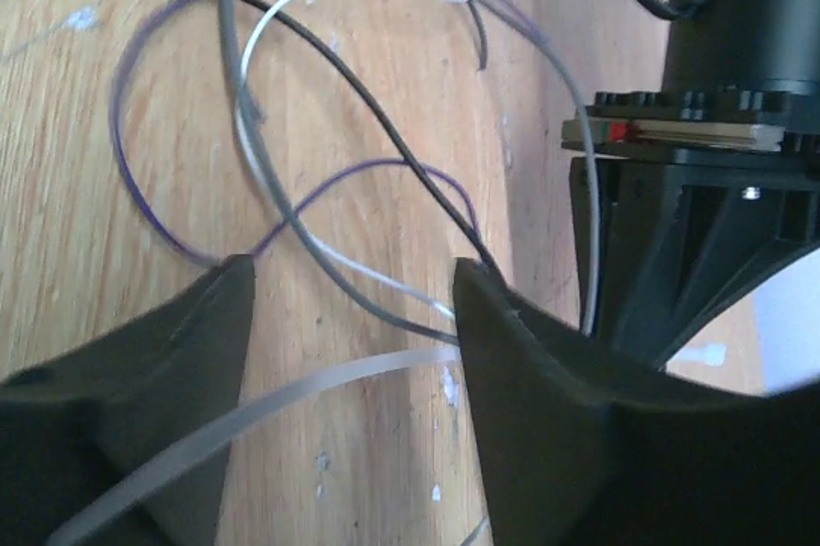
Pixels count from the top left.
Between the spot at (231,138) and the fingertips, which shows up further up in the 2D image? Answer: the spot at (231,138)
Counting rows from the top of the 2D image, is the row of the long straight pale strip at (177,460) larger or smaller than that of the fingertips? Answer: larger
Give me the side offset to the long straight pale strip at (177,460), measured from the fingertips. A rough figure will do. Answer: 1 inch left
